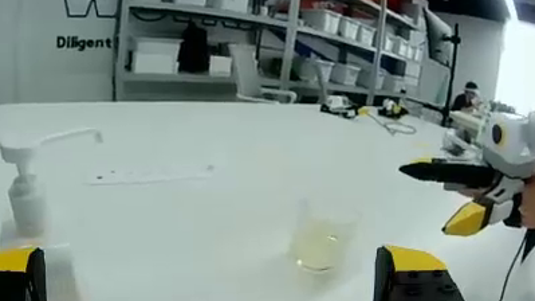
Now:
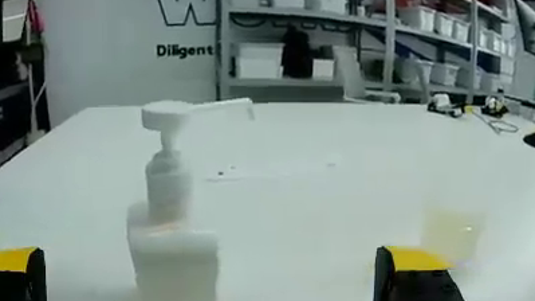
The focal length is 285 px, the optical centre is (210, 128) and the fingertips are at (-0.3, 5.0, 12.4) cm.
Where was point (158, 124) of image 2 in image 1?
[13, 157]
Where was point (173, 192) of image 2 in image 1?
[30, 214]
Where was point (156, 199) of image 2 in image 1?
[19, 219]
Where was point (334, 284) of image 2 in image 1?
[205, 286]
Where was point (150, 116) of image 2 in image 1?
[6, 151]
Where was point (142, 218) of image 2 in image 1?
[12, 233]
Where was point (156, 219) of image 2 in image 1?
[22, 235]
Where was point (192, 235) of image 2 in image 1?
[52, 249]
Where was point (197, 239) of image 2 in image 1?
[56, 252]
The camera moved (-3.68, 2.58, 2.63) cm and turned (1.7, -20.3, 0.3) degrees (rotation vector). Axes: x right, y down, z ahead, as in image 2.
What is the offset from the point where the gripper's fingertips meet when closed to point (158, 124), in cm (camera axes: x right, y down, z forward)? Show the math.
Match in image 1: (13, 157)
Lens distortion: too large to triangulate
Estimated depth ≈ 15.7 cm
Right of the camera = (x - centre x) · depth / focal length = (158 - 210) · 15.7 / 285 = -2.9 cm
Down from the camera = (y - centre y) · depth / focal length = (124 - 128) · 15.7 / 285 = -0.2 cm
Offset = (right, down, depth) - fingertips = (-2.9, -0.2, 15.7) - (-0.3, 5.0, 12.4) = (-2.6, -5.2, 3.3) cm
If I closed now, would that point be between the fingertips? no
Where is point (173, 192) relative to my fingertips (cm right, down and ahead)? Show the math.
Match in image 1: (30, 214)
Lens distortion: too large to triangulate
Estimated depth ≈ 16.9 cm
Right of the camera = (x - centre x) · depth / focal length = (173 - 210) · 16.9 / 285 = -2.2 cm
Down from the camera = (y - centre y) · depth / focal length = (192 - 128) · 16.9 / 285 = 3.8 cm
Offset = (right, down, depth) - fingertips = (-2.2, 3.8, 16.9) - (-0.3, 5.0, 12.4) = (-1.9, -1.2, 4.5) cm
If I closed now, would that point be between the fingertips? no
